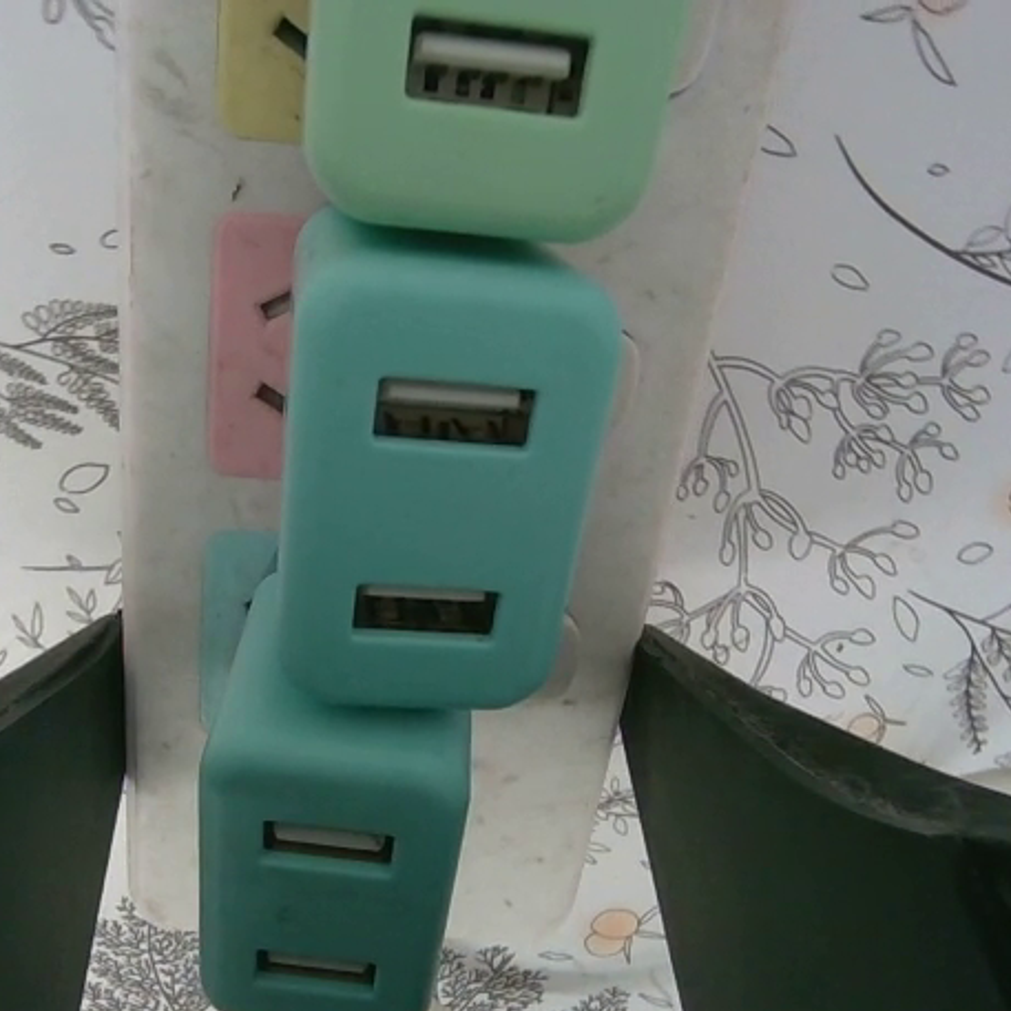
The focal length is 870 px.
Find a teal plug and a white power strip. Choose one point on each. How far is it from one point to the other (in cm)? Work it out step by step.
Teal plug: pixel (330, 806), depth ≈ 9.7 cm
White power strip: pixel (543, 751), depth ≈ 13.5 cm
Gap across the image ≈ 3.1 cm
Depth gap = 13.5 − 9.7 = 3.8 cm
Straight-line distance = √(gap across the image² + depth gap²) = √(3.1² + 3.8²) = 4.9 cm
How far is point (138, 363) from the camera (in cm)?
10.9
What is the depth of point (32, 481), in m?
0.148
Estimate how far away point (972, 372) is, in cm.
15.0
